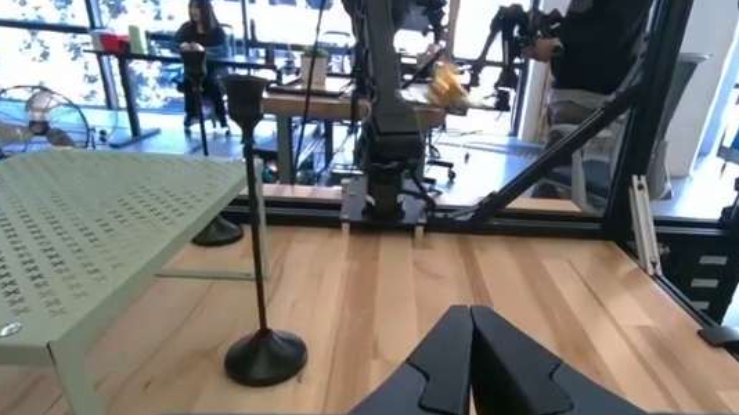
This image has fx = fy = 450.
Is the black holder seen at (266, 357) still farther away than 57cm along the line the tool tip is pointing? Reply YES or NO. NO
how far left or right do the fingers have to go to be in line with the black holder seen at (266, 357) Left by 15cm
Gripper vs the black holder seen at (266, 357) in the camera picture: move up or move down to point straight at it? Down
